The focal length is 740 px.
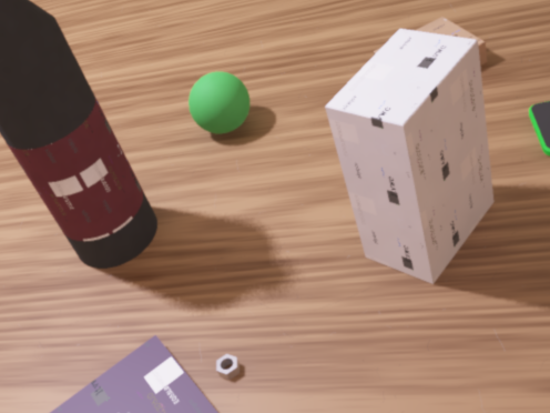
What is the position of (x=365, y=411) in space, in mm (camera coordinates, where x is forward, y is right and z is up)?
(532, 62, -143)

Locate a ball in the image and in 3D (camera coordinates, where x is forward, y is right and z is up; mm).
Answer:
[219, 102], at (759, -58, 108)

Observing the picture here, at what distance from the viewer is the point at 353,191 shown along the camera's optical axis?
0.574m

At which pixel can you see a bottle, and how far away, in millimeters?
[48, 114], 579 millimeters

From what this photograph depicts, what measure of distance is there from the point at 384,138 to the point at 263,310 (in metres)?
0.192

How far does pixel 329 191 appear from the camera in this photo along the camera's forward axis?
0.699 m

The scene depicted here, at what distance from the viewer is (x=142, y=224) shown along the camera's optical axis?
696mm

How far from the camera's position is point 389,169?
1.728 feet

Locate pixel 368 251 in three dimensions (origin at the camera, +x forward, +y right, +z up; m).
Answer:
(0.621, 0.076, -0.037)

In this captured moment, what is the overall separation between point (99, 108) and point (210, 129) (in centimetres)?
17.2

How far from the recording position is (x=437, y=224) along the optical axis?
1.866 feet

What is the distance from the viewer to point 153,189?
770mm

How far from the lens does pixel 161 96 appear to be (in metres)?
0.897

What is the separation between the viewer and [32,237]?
30.11 inches

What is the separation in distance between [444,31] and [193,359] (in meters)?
0.435

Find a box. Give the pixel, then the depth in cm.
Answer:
(415, 150), 50.8 cm

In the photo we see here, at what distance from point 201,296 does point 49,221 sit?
0.231 m

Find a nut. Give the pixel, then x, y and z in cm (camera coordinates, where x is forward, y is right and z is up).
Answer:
(231, 371), at (57.2, -3.4, -12.7)
